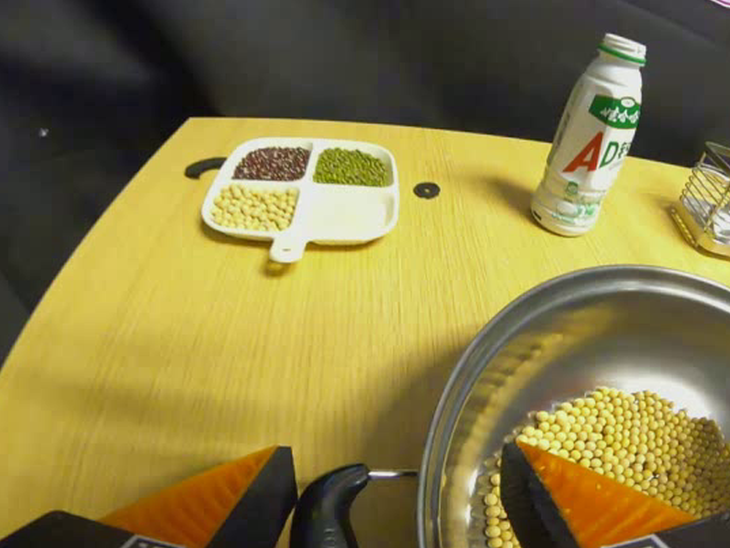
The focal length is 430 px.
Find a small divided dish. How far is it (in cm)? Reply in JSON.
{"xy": [341, 215], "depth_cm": 33.0}
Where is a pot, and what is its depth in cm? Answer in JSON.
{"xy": [626, 327], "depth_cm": 22.9}
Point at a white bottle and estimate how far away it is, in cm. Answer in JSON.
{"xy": [601, 113], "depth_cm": 29.2}
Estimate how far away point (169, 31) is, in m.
0.419
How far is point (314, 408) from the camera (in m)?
0.215
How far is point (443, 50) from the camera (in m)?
0.523
